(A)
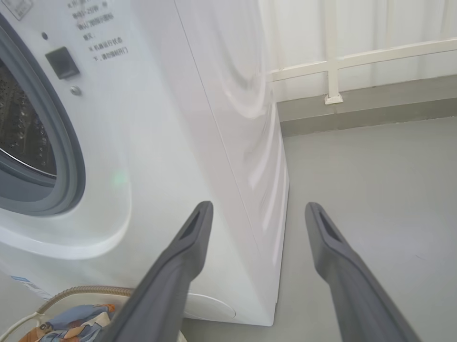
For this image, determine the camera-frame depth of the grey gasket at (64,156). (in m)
0.277
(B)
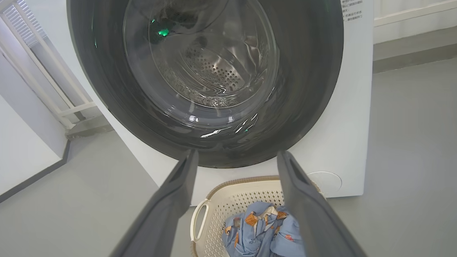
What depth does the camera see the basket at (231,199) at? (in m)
0.574
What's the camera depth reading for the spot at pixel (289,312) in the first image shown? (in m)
0.414
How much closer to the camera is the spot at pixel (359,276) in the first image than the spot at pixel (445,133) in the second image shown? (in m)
0.548
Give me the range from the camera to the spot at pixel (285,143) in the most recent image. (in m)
0.405
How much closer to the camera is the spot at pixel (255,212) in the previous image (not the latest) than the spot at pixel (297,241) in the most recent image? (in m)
0.067
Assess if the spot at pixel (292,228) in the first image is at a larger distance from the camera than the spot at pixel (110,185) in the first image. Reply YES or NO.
YES
